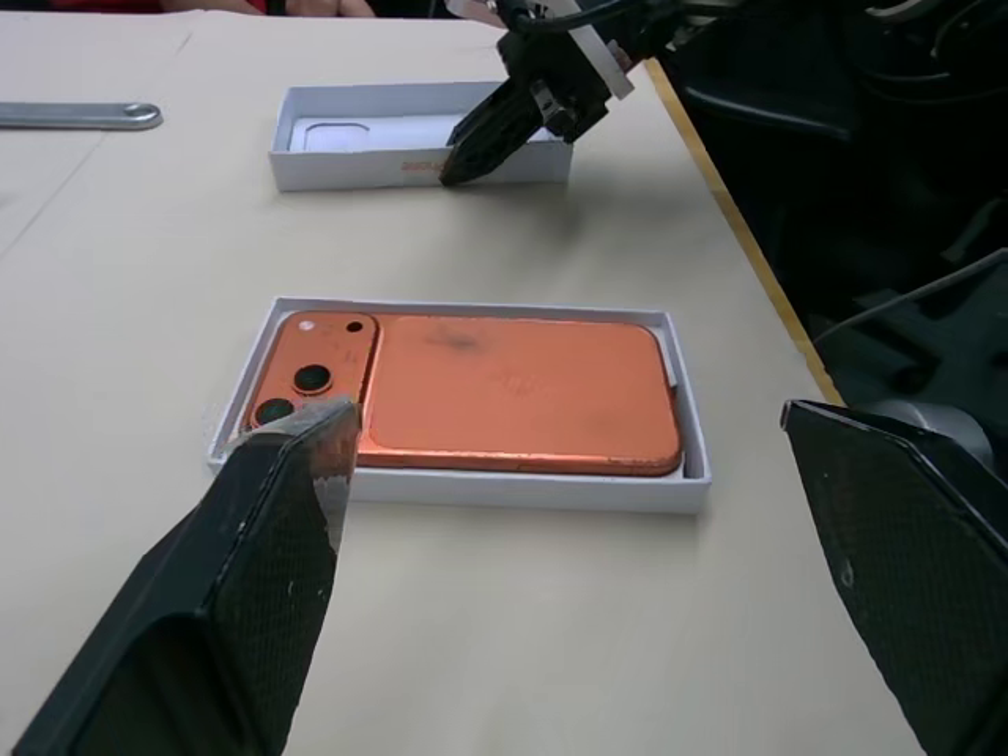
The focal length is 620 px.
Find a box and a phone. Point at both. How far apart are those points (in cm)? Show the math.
Box: at (681, 492), depth ~ 21.8 cm
Phone: at (495, 394), depth ~ 24.0 cm
Offset in the image plane ~ 7.4 cm
Depth offset = 24.0 - 21.8 = 2.2 cm
Total distance = sqrt(offset in the image plane**2 + depth offset**2) = sqrt(7.4**2 + 2.2**2) = 7.7 cm
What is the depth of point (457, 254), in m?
0.325
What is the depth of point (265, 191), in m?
0.358
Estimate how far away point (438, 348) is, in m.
0.256
